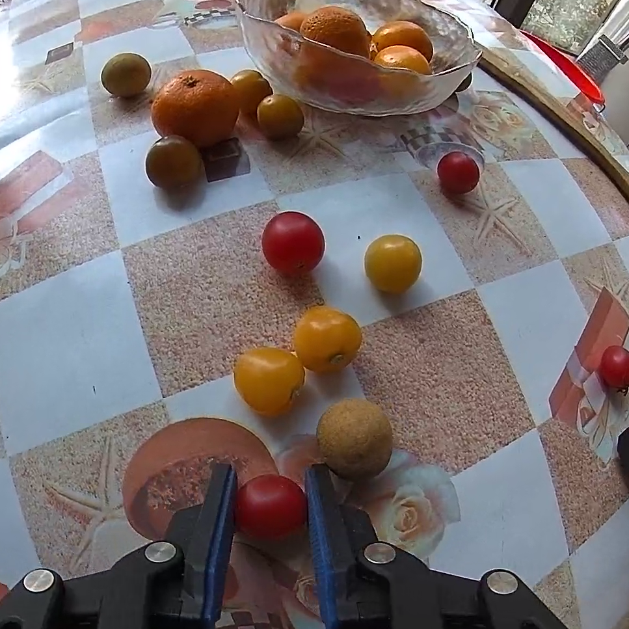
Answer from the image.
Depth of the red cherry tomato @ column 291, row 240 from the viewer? 131 mm.
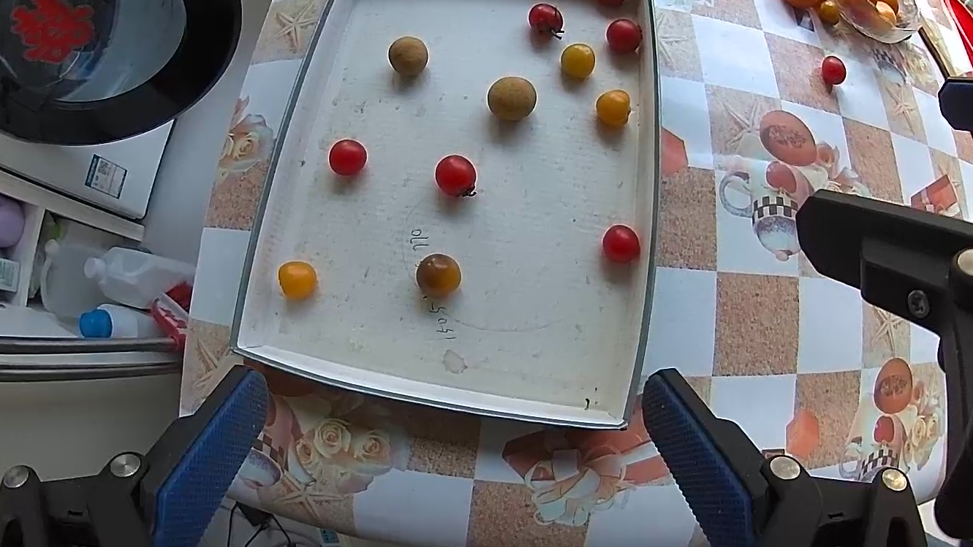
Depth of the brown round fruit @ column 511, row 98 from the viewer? 240 mm.
